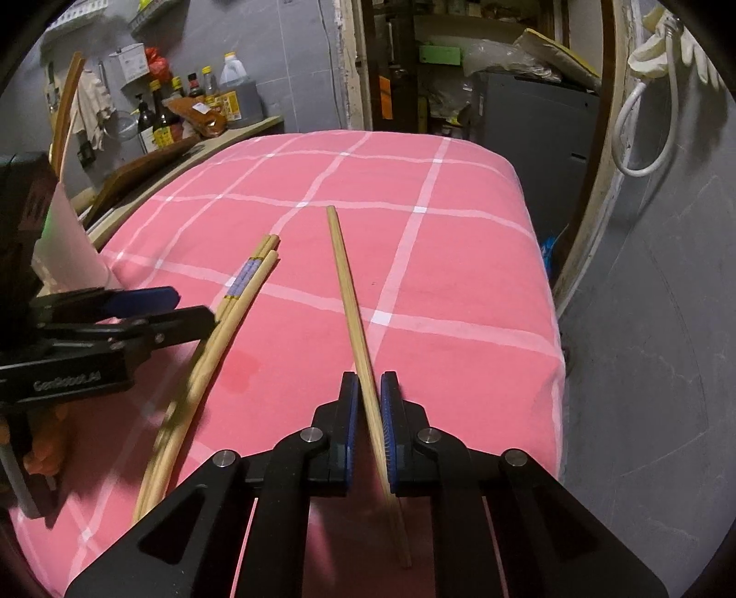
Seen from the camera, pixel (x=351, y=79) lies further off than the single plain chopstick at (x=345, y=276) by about 39.6 cm.
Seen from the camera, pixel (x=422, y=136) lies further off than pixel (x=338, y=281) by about 16.3 cm.
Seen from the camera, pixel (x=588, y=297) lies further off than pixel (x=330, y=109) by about 10.2 cm.
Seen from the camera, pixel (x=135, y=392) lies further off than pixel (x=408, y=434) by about 4.8 cm.
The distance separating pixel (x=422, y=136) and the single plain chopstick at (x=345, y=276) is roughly 28.7 cm.
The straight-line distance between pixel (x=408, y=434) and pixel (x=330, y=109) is 81.7 cm.
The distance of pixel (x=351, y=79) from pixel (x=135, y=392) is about 78.8 cm.
